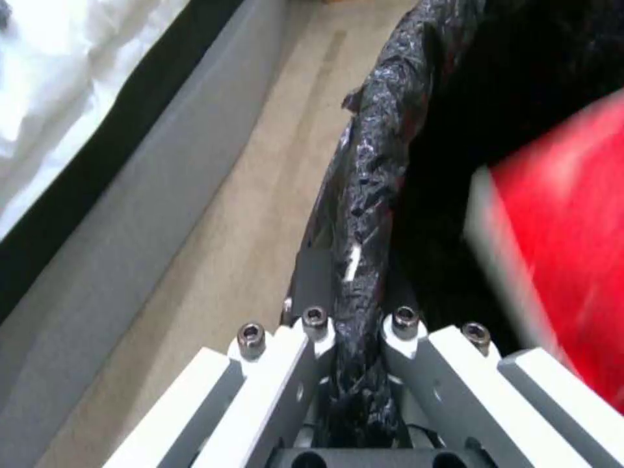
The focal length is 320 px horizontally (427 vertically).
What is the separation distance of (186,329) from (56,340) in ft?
0.58

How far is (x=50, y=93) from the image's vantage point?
0.33 metres

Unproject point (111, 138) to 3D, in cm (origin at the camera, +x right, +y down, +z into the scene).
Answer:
(-30.2, -11.0, 47.4)

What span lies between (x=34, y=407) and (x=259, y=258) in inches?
14.36

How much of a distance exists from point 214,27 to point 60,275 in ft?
1.61

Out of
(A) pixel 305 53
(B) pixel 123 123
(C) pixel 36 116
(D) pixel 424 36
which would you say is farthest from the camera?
(A) pixel 305 53

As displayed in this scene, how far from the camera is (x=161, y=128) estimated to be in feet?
1.87

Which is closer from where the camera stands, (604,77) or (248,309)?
(604,77)

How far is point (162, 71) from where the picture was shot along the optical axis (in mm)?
563

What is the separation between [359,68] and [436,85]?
86.1cm

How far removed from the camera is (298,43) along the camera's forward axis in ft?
3.56

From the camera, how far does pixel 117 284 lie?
53.4 centimetres

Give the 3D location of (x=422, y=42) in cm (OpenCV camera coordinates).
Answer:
(3.9, -5.3, 11.4)

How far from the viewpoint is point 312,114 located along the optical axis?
842mm

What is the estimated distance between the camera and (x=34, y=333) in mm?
427

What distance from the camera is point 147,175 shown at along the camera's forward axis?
1.814 feet

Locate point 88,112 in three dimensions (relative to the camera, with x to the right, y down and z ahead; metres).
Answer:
(-0.268, -0.111, 0.376)

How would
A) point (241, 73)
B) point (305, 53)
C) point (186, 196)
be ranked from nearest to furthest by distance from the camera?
point (186, 196) → point (241, 73) → point (305, 53)

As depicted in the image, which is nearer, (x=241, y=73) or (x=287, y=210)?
(x=287, y=210)

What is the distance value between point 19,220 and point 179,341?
0.26 metres

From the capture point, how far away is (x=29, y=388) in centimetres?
43.4

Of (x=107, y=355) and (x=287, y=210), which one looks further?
(x=287, y=210)

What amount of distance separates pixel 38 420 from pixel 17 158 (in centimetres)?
30.9
